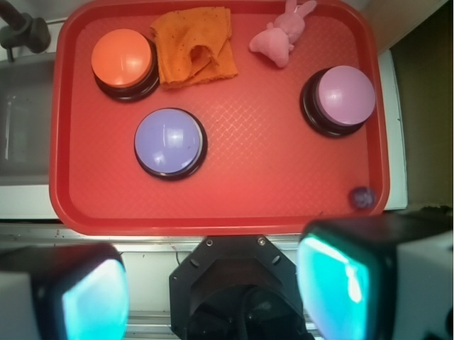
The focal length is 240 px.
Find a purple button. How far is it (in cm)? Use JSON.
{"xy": [169, 140], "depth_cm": 25.1}
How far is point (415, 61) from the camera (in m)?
0.27
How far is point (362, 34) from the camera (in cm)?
29.2
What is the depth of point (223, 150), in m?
0.29
